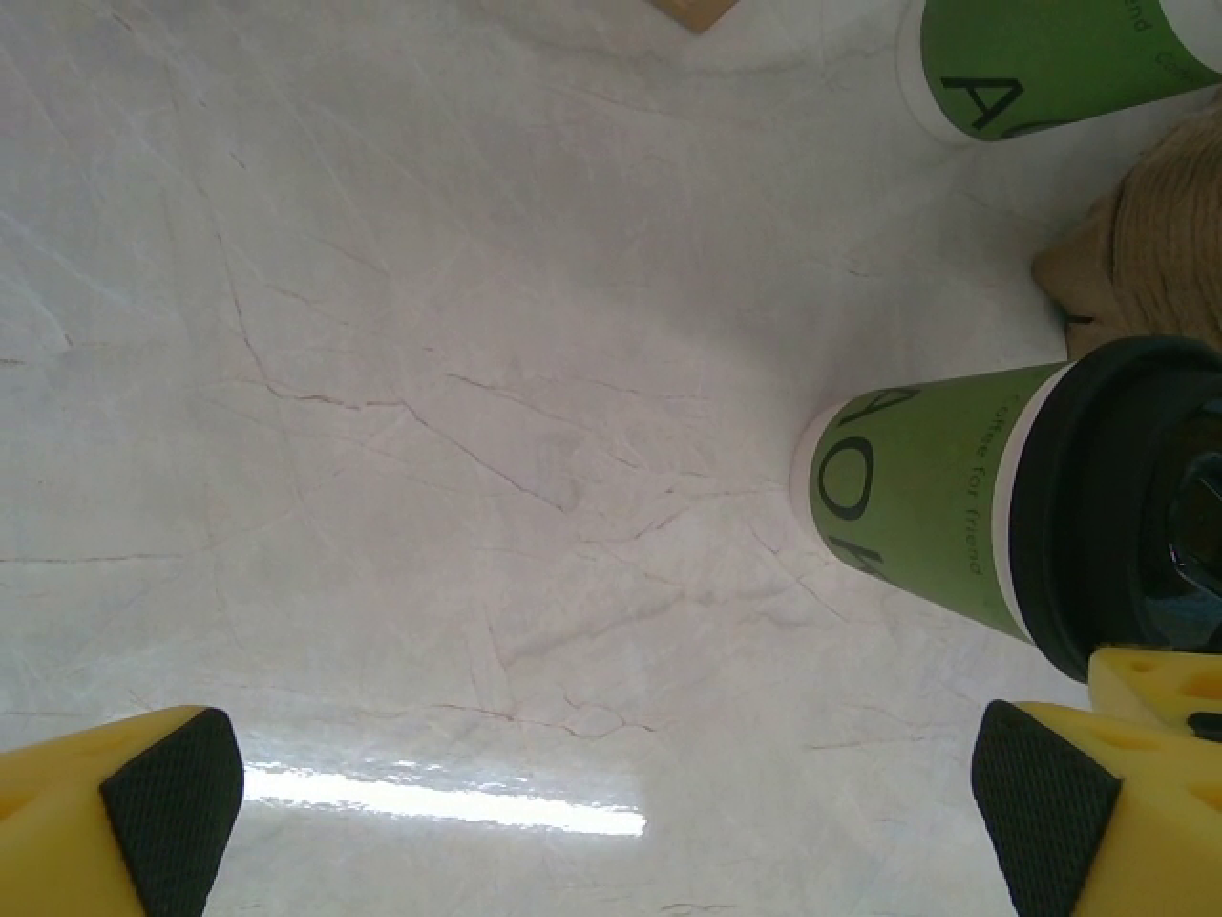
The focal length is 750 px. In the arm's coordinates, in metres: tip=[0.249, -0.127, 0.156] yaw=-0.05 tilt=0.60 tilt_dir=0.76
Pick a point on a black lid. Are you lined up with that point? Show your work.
Black lid: pixel (1117, 469)
Going straight down, the gripper lands at: (400, 568)
Gap right in the picture ≈ 0.132 m
Gap up in the picture ≈ 0.031 m
Picture right, in the arm's axes = (cos(yaw), sin(yaw)) = (cos(-0.05), sin(-0.05)) = (0.999, -0.050)
Picture up, in the arm's axes = (-sin(yaw), cos(yaw)) = (0.050, 0.999)
Move = gap right · picture right + gap up · picture up = 0.132 · (0.999, -0.050) + 0.031 · (0.050, 0.999) = (0.133, 0.024) m
Target = tip + move = (0.249, -0.127) + (0.133, 0.024) = (0.382, -0.103) m
Distance to move = √(0.133² + 0.024²) = 0.135 m
Lined up (within 0.02 m)? 0.135 ≥ 0.02, so no
